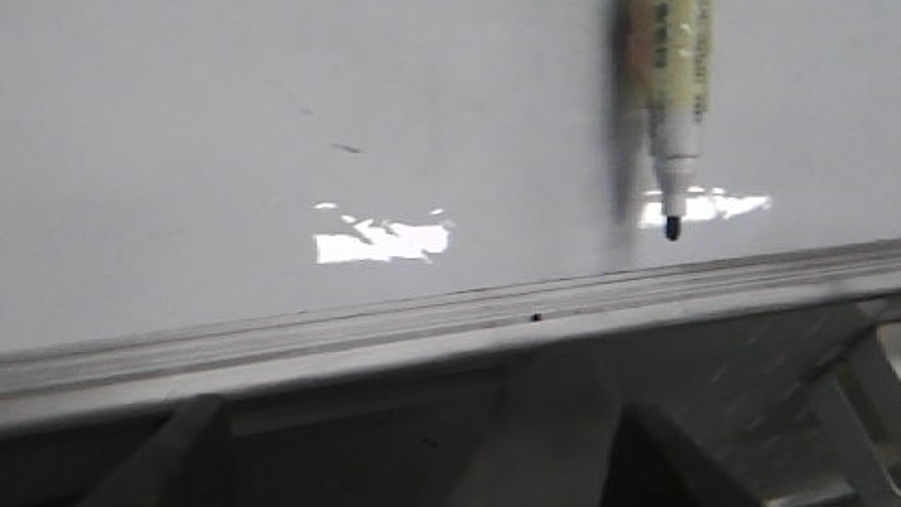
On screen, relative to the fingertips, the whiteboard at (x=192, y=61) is higher.
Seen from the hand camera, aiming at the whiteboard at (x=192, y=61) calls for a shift up.
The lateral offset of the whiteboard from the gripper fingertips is 60 mm left.
